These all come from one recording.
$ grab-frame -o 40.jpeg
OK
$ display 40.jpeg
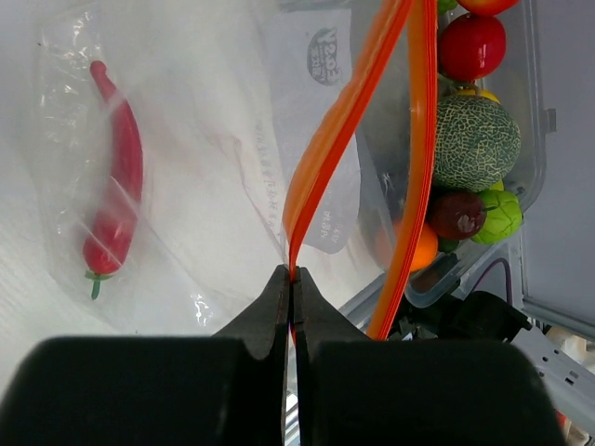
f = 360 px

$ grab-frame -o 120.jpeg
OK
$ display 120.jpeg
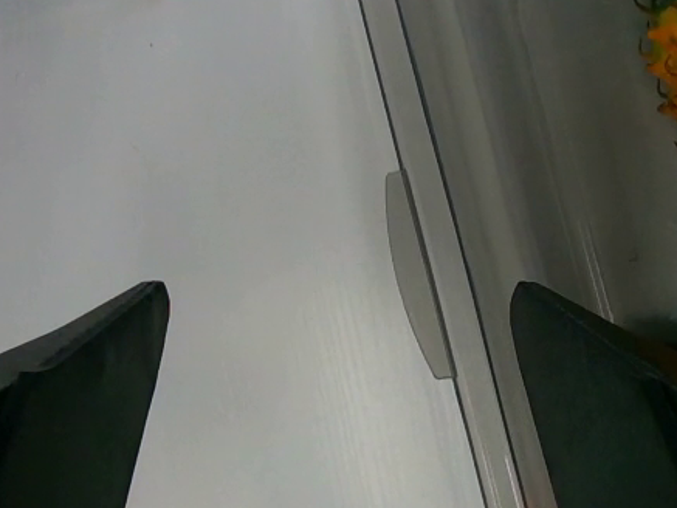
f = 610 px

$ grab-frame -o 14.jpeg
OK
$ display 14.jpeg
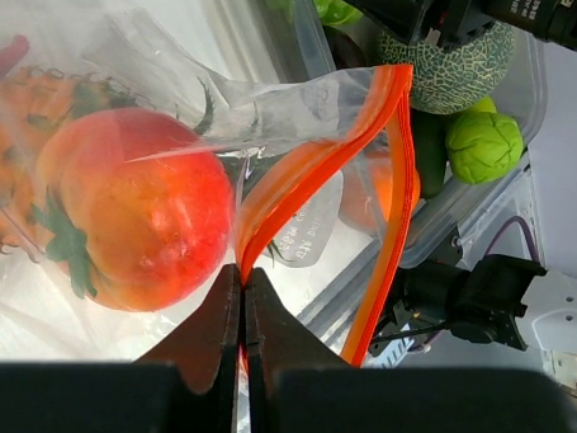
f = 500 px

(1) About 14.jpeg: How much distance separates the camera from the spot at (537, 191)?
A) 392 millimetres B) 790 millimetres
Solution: B)
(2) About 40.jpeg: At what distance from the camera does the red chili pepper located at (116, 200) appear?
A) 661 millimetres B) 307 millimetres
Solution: B)
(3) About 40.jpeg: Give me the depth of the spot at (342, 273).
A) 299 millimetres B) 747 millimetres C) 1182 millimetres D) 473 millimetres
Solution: D)
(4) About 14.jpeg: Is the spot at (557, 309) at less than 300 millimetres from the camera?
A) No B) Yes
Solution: A)
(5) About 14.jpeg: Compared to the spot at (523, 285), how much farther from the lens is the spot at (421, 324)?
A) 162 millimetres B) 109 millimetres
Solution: B)
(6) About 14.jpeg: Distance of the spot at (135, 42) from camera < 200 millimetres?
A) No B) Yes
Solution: A)
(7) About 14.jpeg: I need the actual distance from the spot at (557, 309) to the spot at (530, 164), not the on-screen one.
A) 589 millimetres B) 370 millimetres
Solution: B)
